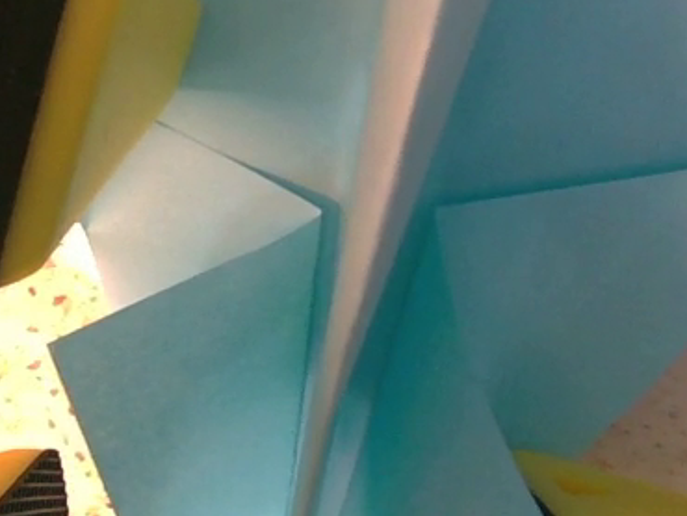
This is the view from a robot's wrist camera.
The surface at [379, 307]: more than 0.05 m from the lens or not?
Yes
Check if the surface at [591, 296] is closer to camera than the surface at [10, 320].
Yes
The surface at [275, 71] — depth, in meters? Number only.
0.095
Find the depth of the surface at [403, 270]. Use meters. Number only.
0.095
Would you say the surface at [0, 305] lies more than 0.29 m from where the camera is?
No
